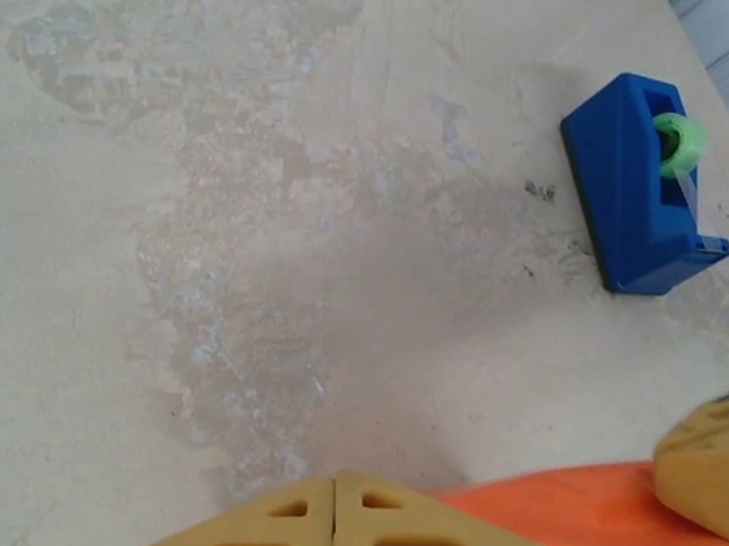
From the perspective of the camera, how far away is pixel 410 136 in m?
0.423

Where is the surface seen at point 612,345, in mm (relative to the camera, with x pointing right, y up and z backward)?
(174, -51, -434)

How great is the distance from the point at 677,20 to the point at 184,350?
25.74 inches

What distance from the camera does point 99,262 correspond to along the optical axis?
29.2 centimetres

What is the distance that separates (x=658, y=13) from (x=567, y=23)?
162 mm

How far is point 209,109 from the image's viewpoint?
1.167 ft

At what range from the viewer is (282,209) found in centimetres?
35.2

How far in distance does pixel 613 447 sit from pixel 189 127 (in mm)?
333

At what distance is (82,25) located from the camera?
33.8cm

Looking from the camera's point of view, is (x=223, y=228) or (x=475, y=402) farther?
(x=475, y=402)

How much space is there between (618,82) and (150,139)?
335mm

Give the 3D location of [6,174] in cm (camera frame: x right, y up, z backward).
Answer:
(-17.7, 4.9, -28.7)

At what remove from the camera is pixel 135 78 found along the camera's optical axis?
0.341 meters

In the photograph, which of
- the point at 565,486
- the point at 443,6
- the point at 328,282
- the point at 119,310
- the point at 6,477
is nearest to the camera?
the point at 565,486

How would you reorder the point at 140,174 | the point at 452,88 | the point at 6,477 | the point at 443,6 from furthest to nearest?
1. the point at 443,6
2. the point at 452,88
3. the point at 140,174
4. the point at 6,477

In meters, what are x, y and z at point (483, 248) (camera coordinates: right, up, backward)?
(0.080, 0.017, -0.413)

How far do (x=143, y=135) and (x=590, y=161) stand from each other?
329 mm

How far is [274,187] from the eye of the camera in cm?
35.6

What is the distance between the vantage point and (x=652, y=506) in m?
0.184

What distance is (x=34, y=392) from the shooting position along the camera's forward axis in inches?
10.12

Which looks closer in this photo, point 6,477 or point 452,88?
point 6,477

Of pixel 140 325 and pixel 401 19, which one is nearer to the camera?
pixel 140 325

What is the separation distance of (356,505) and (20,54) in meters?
0.333
